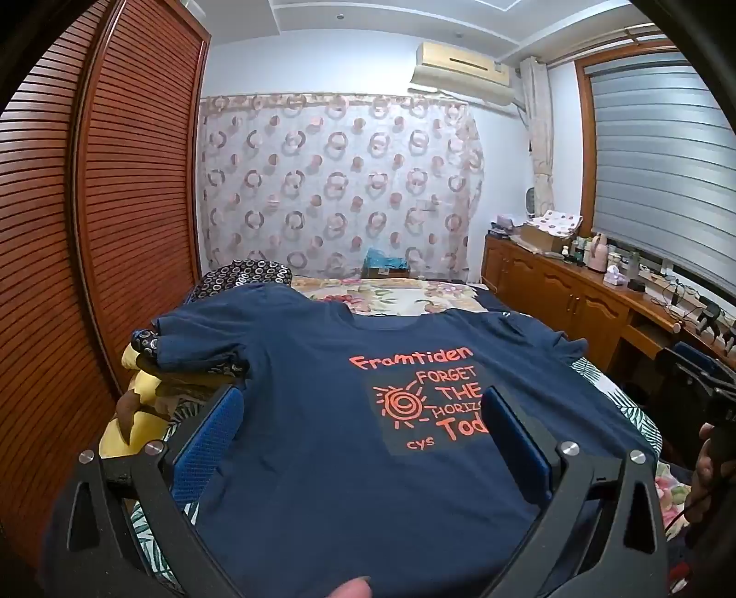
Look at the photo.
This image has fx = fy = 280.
As far as I can tell, point x=522, y=200 is 207 cm from the camera.
As far as I can tell, point x=553, y=194 is 173 cm from the camera.
As far as I can tell, point x=217, y=361 is 27 cm from the camera.
As far as I can tell, point x=158, y=370 is 27 cm from the camera.
As far as I can tell, point x=433, y=437 is 27 cm from the camera.
